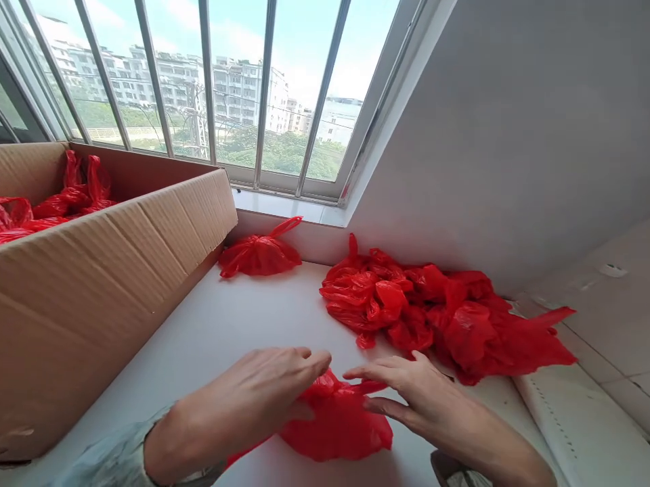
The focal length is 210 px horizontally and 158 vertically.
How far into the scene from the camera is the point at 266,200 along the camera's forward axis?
25.38 inches

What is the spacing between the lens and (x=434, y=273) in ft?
1.356

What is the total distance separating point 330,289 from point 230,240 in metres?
0.316

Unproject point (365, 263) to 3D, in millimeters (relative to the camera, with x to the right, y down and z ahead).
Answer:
(97, 66, 559)

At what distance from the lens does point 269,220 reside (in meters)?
0.515

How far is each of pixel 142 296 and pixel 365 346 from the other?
1.172ft

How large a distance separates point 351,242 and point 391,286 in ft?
0.643

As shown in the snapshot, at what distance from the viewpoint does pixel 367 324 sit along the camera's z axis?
0.419 m

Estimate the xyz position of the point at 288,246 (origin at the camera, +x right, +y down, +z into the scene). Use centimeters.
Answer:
(-9.1, 1.0, 51.5)

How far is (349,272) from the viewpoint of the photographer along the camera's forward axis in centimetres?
49.7

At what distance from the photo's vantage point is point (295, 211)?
0.655m

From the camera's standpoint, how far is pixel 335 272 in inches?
19.93

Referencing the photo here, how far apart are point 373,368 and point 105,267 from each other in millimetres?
297

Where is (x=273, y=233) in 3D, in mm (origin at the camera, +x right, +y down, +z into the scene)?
(-125, -34, 498)

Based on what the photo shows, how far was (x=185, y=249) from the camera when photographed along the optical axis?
281 millimetres

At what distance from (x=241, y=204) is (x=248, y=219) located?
179 millimetres

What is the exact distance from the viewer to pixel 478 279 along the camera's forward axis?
1.698 feet
